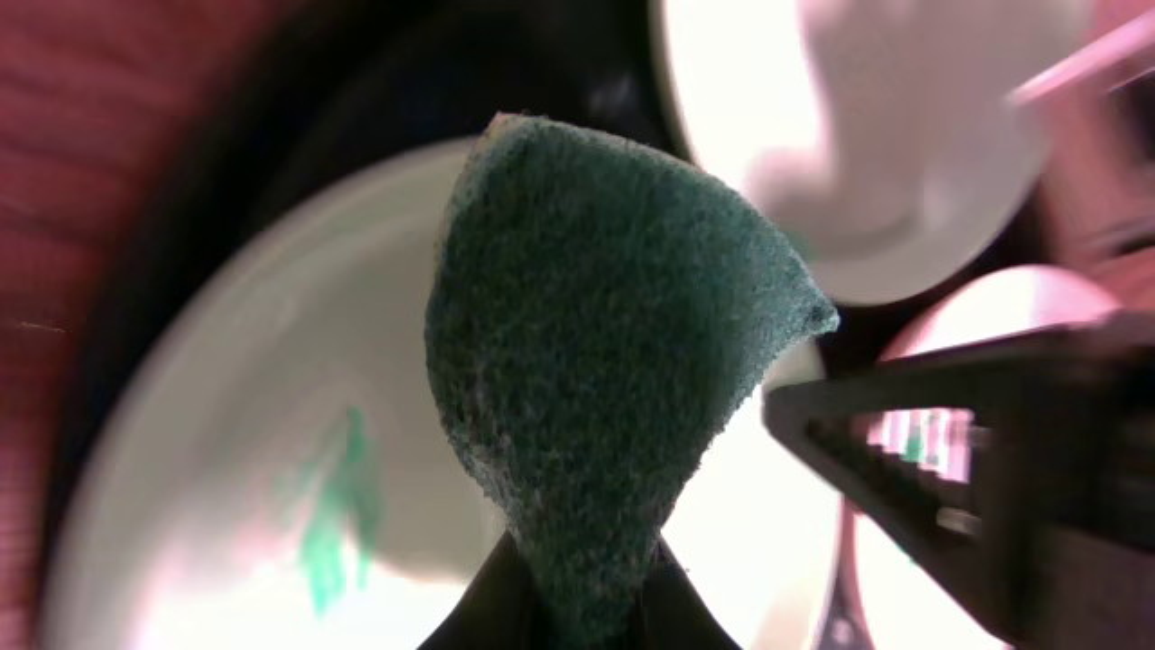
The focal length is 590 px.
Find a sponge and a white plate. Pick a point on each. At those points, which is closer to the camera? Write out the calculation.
Sponge: pixel (623, 298), depth ~ 7.2 cm
White plate: pixel (275, 441), depth ~ 12.4 cm
Comparison: 7.2 < 12.4
Answer: sponge
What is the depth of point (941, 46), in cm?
21.2
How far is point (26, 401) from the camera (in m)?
0.10
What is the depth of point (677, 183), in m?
0.07
